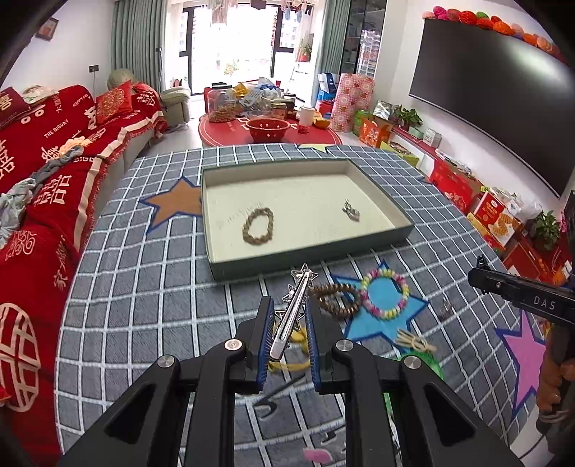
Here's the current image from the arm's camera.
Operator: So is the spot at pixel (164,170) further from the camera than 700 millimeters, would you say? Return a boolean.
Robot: false
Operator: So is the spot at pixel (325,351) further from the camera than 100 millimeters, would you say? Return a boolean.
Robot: false
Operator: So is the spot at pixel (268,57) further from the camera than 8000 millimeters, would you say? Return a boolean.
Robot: false
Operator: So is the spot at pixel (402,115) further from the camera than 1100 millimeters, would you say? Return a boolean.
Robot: true
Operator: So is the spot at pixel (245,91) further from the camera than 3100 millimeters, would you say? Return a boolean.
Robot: false
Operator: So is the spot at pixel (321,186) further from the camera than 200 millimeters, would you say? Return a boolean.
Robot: true
